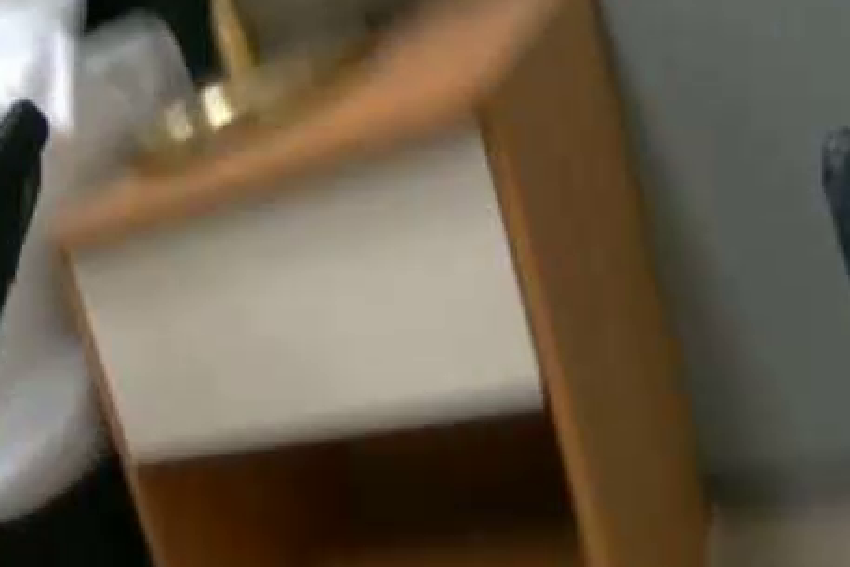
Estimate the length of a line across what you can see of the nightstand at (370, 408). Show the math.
Real size ~ 48.4 cm
Opposite edges: (126, 466), (672, 338)
Size in the image = sqrt((672 - 126)**2 + (466 - 338)**2) = 561 px
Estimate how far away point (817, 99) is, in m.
0.74
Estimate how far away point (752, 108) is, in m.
0.76
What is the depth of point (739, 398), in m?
0.84
